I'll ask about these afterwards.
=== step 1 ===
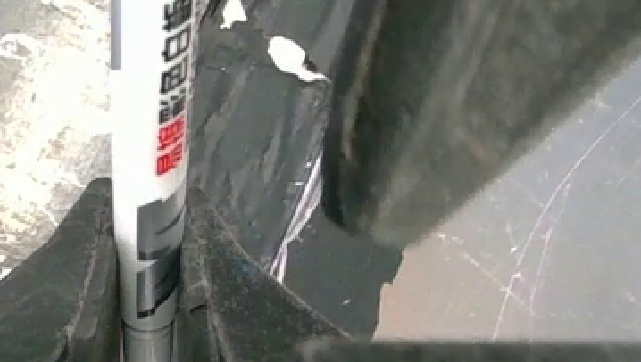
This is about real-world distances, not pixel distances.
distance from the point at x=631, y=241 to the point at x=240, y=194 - 217 mm
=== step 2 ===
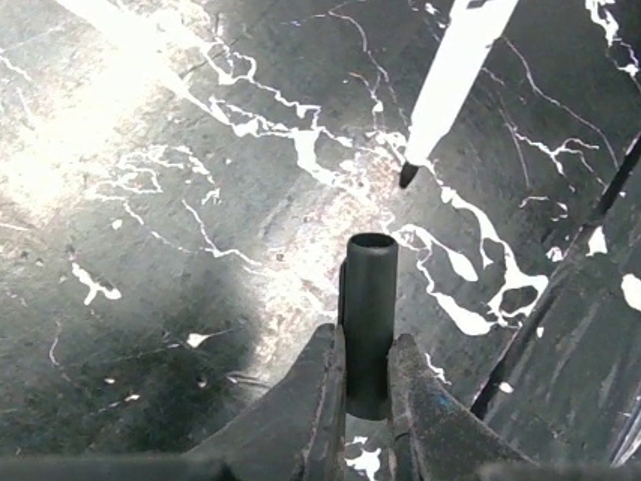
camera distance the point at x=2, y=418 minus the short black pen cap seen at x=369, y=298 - 50 mm
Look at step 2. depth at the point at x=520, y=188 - 249 mm
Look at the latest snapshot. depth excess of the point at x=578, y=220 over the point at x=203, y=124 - 43 mm
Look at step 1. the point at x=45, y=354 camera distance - 69 mm
